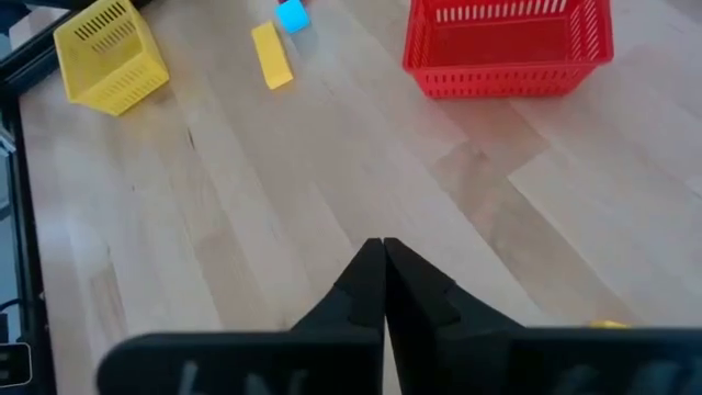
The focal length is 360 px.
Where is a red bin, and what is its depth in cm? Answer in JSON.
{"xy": [507, 48], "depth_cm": 33.4}
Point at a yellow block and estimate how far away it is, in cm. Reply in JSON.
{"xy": [270, 54], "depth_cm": 40.5}
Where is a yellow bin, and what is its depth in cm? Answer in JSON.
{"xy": [110, 55], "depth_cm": 49.7}
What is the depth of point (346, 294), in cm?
6.9
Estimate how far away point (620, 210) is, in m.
0.257
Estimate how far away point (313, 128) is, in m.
0.368
